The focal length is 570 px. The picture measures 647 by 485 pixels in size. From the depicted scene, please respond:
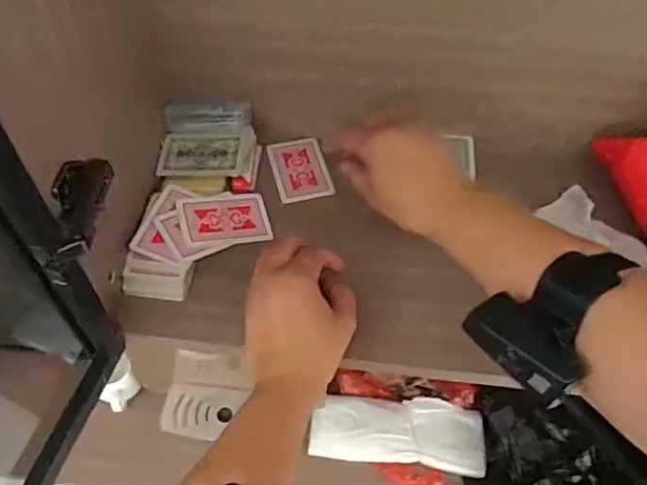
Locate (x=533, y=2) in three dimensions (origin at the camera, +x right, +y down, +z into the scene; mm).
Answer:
(198, -227, 556)

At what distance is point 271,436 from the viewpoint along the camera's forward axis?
37.2 centimetres

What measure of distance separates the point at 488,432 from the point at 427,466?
0.111 m

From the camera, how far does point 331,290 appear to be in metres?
0.489

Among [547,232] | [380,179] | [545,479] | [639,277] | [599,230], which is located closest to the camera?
[639,277]

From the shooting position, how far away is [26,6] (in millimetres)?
452

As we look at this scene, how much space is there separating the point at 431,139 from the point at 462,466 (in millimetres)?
611

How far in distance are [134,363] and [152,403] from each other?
7.5 cm

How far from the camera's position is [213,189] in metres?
0.568

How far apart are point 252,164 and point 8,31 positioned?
24.1 cm

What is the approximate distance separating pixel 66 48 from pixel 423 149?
31.4cm

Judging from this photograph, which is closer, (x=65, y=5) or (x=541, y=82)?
(x=65, y=5)

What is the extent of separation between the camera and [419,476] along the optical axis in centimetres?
88.3

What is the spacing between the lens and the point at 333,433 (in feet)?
3.025

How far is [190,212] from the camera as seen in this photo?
53.6cm

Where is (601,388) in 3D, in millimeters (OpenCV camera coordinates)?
(165, 87, 343)

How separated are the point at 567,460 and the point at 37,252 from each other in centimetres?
78.5

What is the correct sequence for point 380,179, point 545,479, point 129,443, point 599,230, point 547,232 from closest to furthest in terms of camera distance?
point 547,232
point 380,179
point 599,230
point 545,479
point 129,443

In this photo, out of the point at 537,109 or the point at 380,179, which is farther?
the point at 537,109

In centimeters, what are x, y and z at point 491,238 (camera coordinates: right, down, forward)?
(12.1, -0.3, 42.0)

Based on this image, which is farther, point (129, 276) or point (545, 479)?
point (545, 479)

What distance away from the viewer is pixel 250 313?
458mm

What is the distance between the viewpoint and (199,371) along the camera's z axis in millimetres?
878
